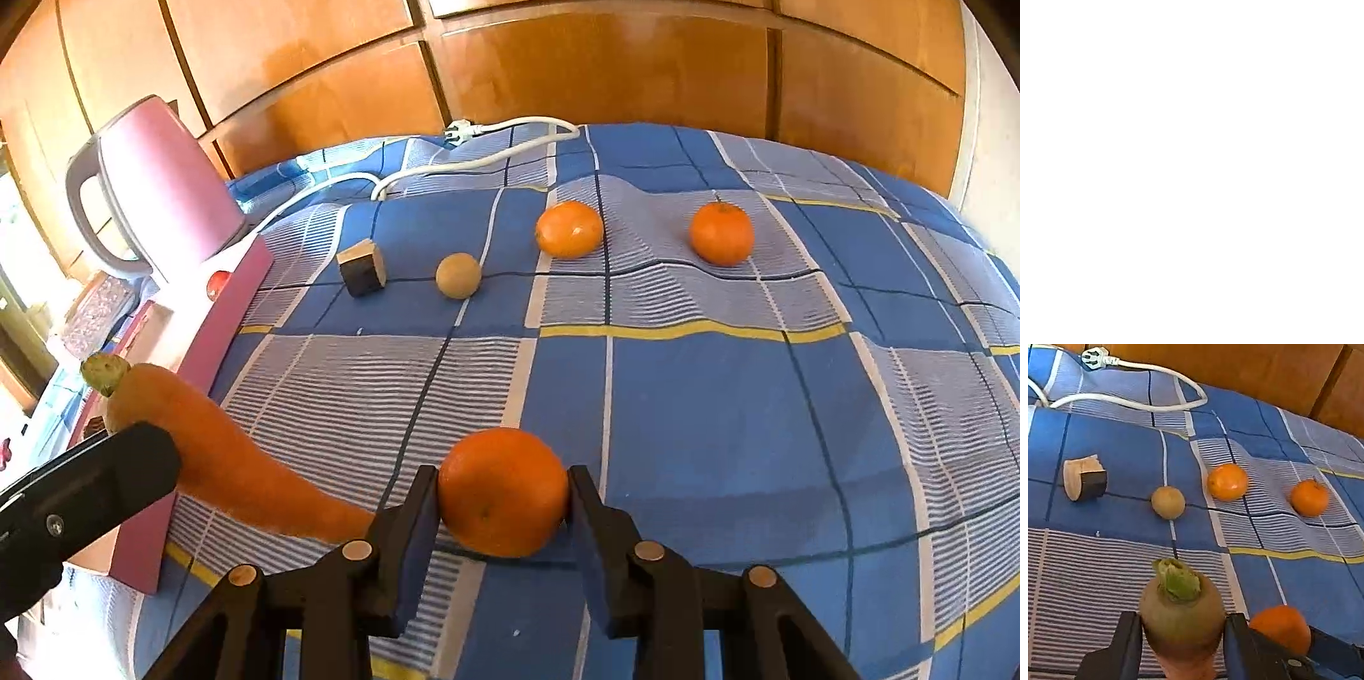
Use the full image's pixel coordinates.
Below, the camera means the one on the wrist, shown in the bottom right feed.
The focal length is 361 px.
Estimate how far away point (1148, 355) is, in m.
0.47
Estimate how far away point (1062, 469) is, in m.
0.29
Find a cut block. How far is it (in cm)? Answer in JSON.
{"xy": [1085, 478], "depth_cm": 25.3}
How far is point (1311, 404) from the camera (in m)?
0.57
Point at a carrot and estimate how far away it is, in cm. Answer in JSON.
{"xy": [1182, 618], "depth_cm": 11.1}
